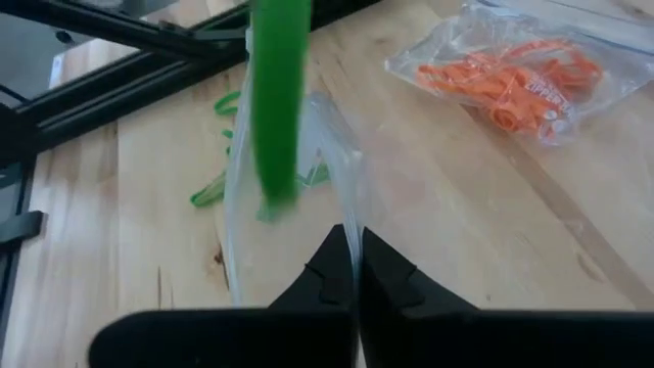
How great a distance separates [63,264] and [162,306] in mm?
114

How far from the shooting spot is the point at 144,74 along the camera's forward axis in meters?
0.370

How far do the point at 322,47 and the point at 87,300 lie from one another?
31.0cm

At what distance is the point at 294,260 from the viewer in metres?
0.237

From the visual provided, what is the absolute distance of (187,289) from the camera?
0.244m

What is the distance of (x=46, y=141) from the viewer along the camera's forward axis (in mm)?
357

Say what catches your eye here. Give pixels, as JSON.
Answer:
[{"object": "clear bag", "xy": [511, 71]}]

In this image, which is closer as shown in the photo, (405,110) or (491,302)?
(491,302)

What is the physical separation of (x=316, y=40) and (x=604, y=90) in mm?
258

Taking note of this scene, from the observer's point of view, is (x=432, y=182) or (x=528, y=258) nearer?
(x=528, y=258)

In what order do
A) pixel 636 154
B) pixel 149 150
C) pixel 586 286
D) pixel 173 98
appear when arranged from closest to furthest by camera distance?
pixel 586 286, pixel 636 154, pixel 149 150, pixel 173 98

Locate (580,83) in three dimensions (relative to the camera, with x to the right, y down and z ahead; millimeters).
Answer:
(193, -75, 248)

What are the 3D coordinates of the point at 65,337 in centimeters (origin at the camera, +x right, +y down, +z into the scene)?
(-19.4, 11.6, 24.6)

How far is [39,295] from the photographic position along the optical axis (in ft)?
0.888

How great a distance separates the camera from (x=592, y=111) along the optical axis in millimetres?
240

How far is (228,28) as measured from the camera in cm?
37.1

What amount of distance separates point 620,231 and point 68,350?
0.381 metres

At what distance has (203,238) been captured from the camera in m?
0.263
